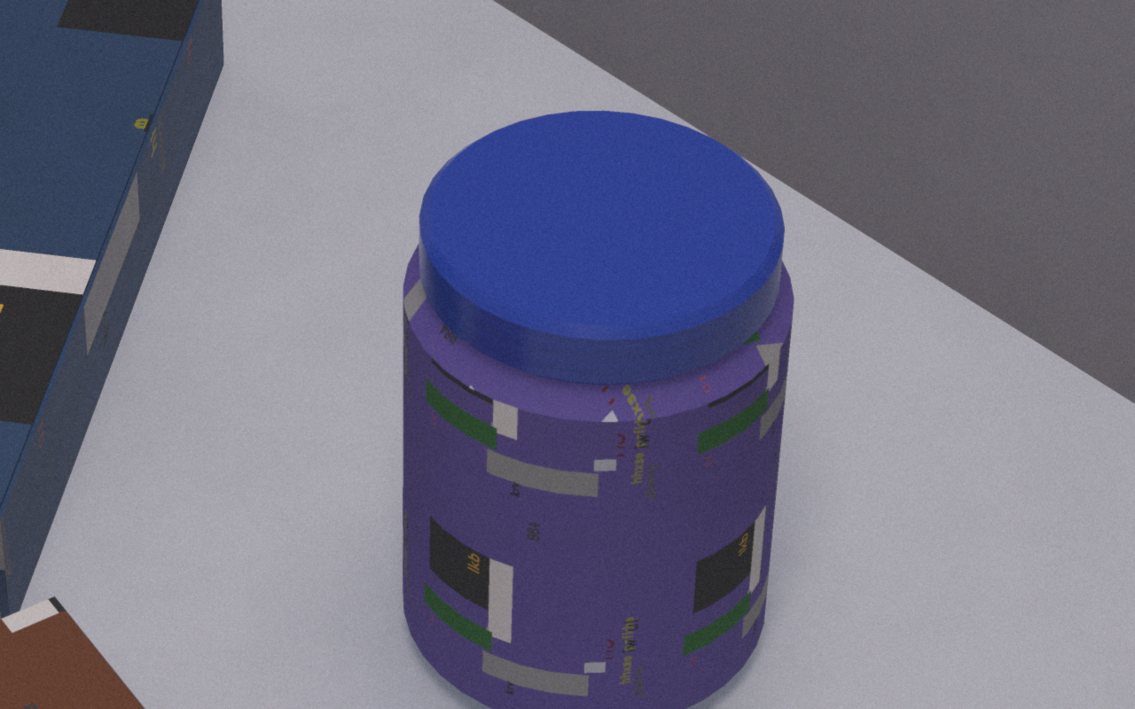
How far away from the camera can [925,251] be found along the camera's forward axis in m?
1.15

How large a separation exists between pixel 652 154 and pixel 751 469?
6.6 cm

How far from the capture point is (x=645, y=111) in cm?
92.2

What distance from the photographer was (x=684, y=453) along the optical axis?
27.70 inches

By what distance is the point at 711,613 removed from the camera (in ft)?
2.43

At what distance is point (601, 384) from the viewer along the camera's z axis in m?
0.69

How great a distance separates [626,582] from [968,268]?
43.3 cm

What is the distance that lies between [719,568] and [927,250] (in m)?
0.43

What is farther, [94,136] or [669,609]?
[94,136]

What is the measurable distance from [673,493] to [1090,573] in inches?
5.15

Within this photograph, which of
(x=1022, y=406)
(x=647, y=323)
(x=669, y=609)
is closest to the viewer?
(x=647, y=323)

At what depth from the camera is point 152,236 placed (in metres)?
0.87

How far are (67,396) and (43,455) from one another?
0.02 metres

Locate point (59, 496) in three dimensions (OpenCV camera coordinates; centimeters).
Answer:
(-11.3, 3.2, 80.3)

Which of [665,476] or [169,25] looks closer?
[665,476]

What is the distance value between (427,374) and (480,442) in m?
0.02

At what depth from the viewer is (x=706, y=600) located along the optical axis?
73.5 cm

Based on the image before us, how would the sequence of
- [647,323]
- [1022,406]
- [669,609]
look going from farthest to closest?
[1022,406], [669,609], [647,323]

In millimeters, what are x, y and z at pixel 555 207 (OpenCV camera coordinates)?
(-2, -29, 711)

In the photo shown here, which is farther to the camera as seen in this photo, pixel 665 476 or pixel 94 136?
pixel 94 136

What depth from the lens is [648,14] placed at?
1.20 meters

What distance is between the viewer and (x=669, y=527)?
2.347 ft

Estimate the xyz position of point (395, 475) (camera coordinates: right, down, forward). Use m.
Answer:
(-0.039, 0.027, 0.814)
